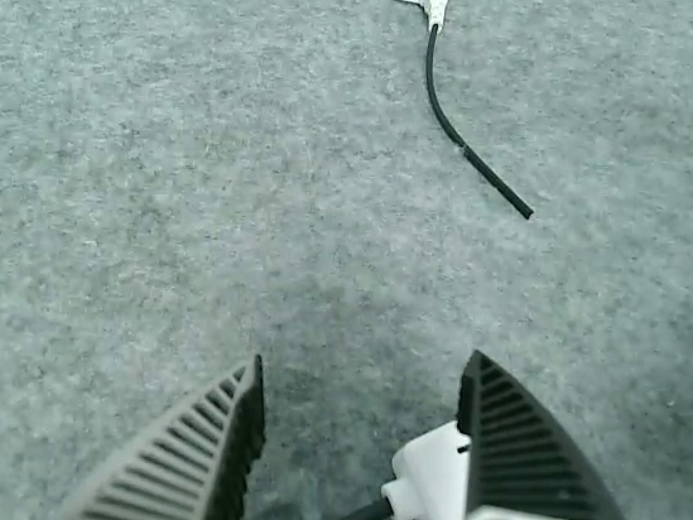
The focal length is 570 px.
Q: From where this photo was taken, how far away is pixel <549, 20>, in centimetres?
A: 37.2
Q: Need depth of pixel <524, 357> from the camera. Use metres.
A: 0.221
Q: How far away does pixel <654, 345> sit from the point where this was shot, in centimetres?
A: 23.6
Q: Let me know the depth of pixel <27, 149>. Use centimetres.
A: 23.8
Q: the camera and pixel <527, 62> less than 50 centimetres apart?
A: yes
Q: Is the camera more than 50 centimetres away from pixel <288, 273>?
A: no
